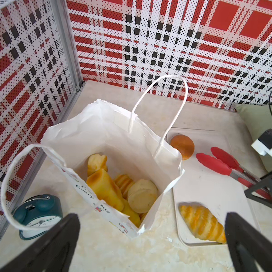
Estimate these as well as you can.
<question>For a straight-on approach to the striped croissant seen at 201,222, what lateral and vertical repositioning does the gripper need first in centimeters?</question>
<answer>Right 14.0 centimetres, down 30.1 centimetres</answer>
<question>The distance from the gripper fingertips to the white paper bag seen at 119,131 is what in centimeters?</question>
<answer>26.4 centimetres</answer>
